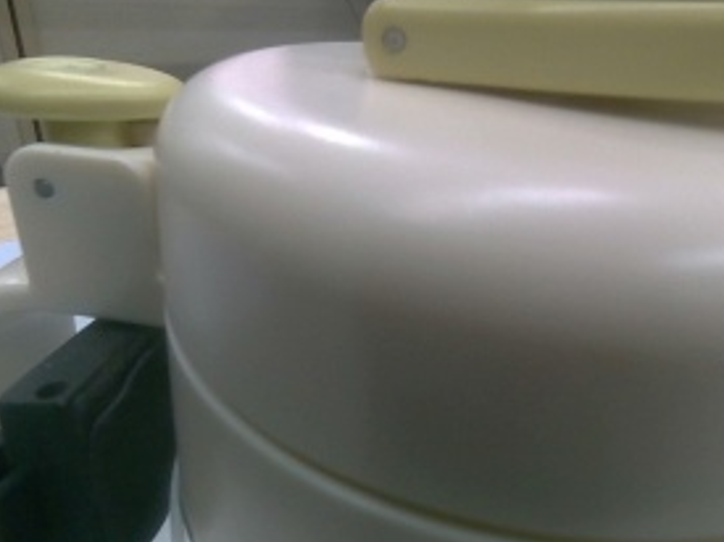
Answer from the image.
Estimate depth: the cream lid located at [569, 282]. No need to be exact.
~4 cm

Which would the camera see as farther away: the spot at [75, 380] or the spot at [11, 56]?
the spot at [11, 56]

Which has the larger distance to the camera, the spot at [69, 135] or the spot at [551, 22]?
the spot at [69, 135]

Tell me the distance from the viewpoint to the spot at [688, 401]. No need to be exact.
~4 cm

